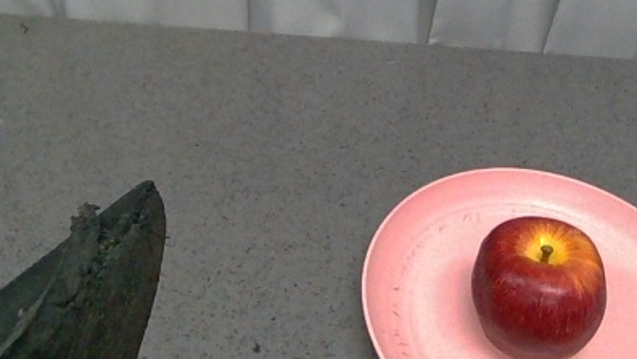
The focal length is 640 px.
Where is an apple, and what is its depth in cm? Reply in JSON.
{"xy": [539, 288], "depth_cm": 35.0}
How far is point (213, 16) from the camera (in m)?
0.713
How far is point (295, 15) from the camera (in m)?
0.712
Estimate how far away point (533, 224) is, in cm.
38.5
